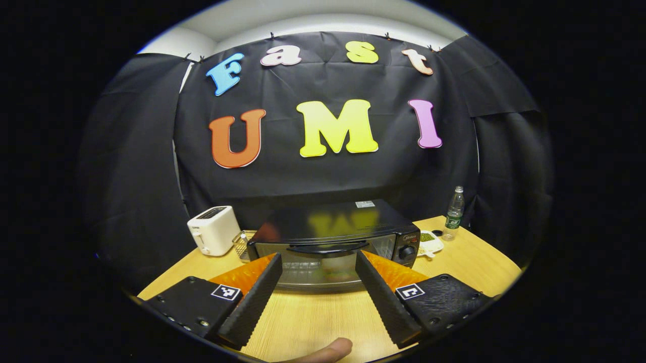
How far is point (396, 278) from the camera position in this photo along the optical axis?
84mm

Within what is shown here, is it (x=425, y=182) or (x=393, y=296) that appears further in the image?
(x=425, y=182)

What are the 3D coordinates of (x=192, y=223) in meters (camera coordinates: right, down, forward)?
(-0.394, 0.130, 0.365)

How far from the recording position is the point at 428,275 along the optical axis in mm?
270

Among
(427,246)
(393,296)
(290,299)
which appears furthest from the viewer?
(427,246)

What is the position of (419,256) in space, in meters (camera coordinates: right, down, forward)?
(0.276, 0.228, 0.351)

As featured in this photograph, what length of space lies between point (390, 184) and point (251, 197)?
0.572 m

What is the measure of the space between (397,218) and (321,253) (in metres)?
0.174

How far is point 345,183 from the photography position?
61.6 cm

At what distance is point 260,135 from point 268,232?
0.485 meters

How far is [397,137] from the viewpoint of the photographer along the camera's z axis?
1.953 ft

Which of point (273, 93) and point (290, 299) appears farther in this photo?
point (273, 93)

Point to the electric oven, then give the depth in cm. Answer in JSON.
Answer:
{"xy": [332, 244], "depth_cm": 22.1}

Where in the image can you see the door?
(318, 264)

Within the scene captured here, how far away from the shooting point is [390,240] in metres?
0.226

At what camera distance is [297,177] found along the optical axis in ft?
2.014

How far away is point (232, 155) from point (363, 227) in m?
0.606

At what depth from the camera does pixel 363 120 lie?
0.597 meters

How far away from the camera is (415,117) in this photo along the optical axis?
584 mm
